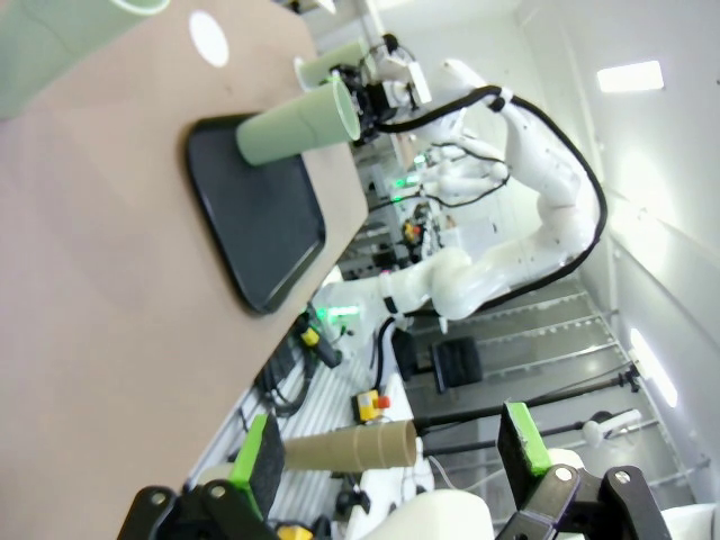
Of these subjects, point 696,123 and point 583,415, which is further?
point 583,415

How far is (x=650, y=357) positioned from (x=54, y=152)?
4.461 meters

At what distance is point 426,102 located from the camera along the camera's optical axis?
703 millimetres

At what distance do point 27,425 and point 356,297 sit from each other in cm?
88.7

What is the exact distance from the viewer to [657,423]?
282.5 centimetres

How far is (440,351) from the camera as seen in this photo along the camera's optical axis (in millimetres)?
3664

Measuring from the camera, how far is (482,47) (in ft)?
14.534

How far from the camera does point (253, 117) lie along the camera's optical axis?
0.590 metres

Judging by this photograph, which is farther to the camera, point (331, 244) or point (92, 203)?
point (331, 244)

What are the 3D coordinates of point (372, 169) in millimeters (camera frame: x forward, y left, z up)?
(2887, -95, 772)

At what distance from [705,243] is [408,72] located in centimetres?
294.0

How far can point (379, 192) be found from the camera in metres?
2.726

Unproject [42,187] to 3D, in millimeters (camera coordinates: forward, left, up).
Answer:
(243, 245, 69)

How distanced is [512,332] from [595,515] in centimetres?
464.2

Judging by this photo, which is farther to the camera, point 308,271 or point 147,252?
point 308,271

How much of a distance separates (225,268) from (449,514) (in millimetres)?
369

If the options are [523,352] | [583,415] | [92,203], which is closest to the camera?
[92,203]

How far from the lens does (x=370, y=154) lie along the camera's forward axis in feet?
10.336

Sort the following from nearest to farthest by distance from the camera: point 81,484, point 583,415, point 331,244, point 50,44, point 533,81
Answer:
1. point 50,44
2. point 81,484
3. point 331,244
4. point 583,415
5. point 533,81

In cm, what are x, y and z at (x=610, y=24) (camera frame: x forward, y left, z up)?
(263.7, -221.8, 223.2)

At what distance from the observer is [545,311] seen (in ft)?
14.963

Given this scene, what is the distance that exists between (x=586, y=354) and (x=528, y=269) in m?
3.722

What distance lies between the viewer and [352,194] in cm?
104.3
